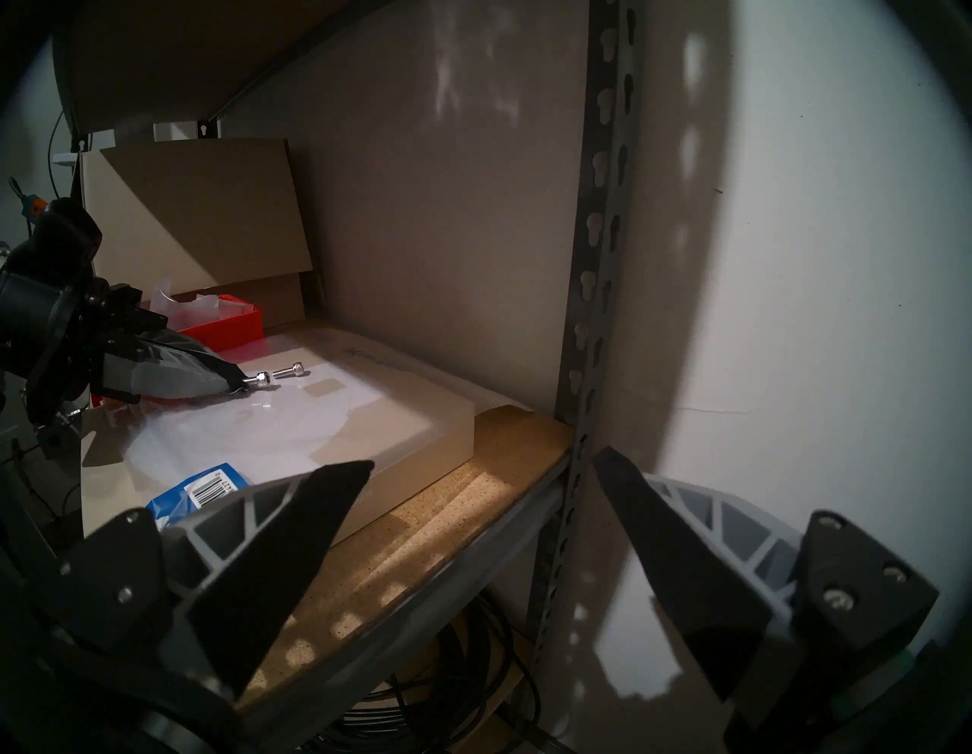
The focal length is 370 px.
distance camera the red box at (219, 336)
about 301 millimetres
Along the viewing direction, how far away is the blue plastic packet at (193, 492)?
about 140 millimetres
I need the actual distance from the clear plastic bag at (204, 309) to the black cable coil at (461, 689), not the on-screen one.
about 514 millimetres
